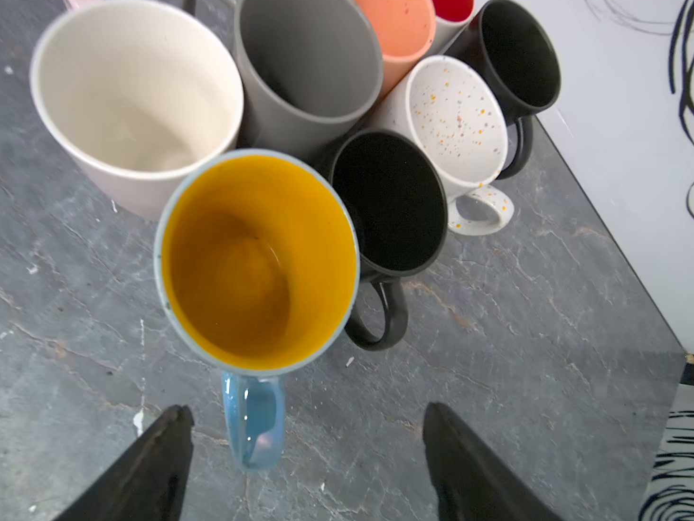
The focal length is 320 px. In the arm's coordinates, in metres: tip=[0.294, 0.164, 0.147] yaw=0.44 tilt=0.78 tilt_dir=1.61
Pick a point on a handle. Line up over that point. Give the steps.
Handle: pixel (253, 395)
Going straight down, the gripper lands at: (269, 392)
Gap right in the image ≈ -0.006 m
Gap up in the image ≈ -0.001 m
Image right, in the arm's axes = (cos(yaw), sin(yaw)) = (cos(0.44), sin(0.44)) = (0.905, 0.426)
Image up, in the arm's axes = (-sin(yaw), cos(yaw)) = (-0.426, 0.905)
Move = gap right × image right + gap up × image up = -0.006 × (0.905, 0.426) + (-0.001) × (-0.426, 0.905) = (-0.005, -0.003) m
Goal = tip + move = (0.294, 0.164) + (-0.005, -0.003) = (0.289, 0.161) m
Distance to move = √((-0.005)² + (-0.003)²) = 0.006 m
Lined up before moving (within 0.02 m)? 0.006 < 0.02, so yes
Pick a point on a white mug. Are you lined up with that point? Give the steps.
White mug: pixel (440, 106)
Going straight down, the gripper lands at: (269, 392)
Gap right in the image ≈ 0.144 m
Gap up in the image ≈ 0.181 m
Image right, in the arm's axes = (cos(yaw), sin(yaw)) = (cos(0.44), sin(0.44)) = (0.905, 0.426)
Image up, in the arm's axes = (-sin(yaw), cos(yaw)) = (-0.426, 0.905)
Move = gap right × image right + gap up × image up = 0.144 × (0.905, 0.426) + 0.181 × (-0.426, 0.905) = (0.053, 0.225) m
Goal = tip + move = (0.294, 0.164) + (0.053, 0.225) = (0.347, 0.389) m
Distance to move = √(0.053² + 0.225²) = 0.231 m
Lined up (within 0.02 m)? 0.231 ≥ 0.02, so no
